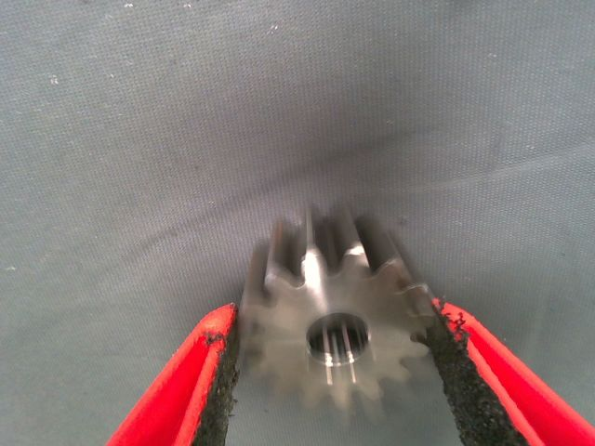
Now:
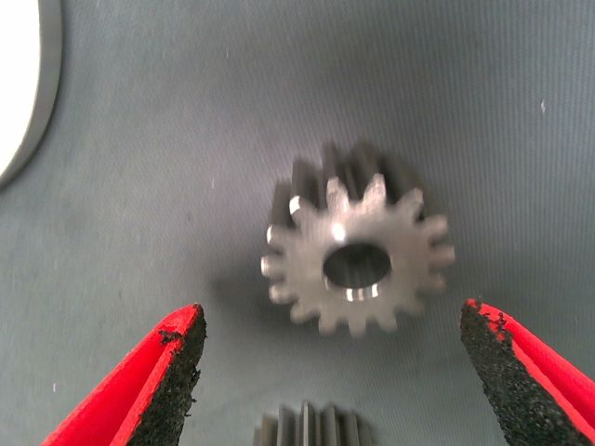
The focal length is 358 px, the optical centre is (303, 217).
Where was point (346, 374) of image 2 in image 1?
[389, 168]
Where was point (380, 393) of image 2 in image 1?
[423, 211]
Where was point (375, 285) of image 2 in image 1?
moved
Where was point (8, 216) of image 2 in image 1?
out of view
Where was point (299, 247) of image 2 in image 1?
moved
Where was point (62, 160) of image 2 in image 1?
out of view
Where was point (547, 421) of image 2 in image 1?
on the gripper
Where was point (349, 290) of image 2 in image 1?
moved
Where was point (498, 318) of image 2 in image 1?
on the gripper
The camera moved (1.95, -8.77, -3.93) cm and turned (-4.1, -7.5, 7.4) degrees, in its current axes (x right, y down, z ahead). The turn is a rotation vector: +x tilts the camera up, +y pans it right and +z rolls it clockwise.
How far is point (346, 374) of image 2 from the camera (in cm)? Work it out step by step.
In image 1: (389, 168)
Lens distortion: small
Corrected for the turn = (389, 168) rotated by (4.1, 7.5, -7.4) degrees = (433, 125)
Shift in y = 125 - 374 = -249 px
Pixels from centre = 125 - 217 = -92 px
Depth = (focal length * move down - pixels from centre * move ahead) / shift = (358 * (-8.77) - (-92) * (-3.93)) / (-249) = (-3139.66 - 361.56) / (-249) = -3501.22 / (-249) = 14.1 cm
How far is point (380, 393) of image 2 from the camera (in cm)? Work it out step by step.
In image 1: (423, 211)
Lens distortion: small
Corrected for the turn = (423, 211) rotated by (4.1, 7.5, -7.4) degrees = (475, 165)
Shift in y = 165 - 393 = -228 px
Pixels from centre = 165 - 217 = -52 px
Depth = (focal length * move down - pixels from centre * move ahead) / shift = (358 * (-8.77) - (-52) * (-3.93)) / (-228) = (-3139.66 - 204.36) / (-228) = -3344.02 / (-228) = 14.7 cm
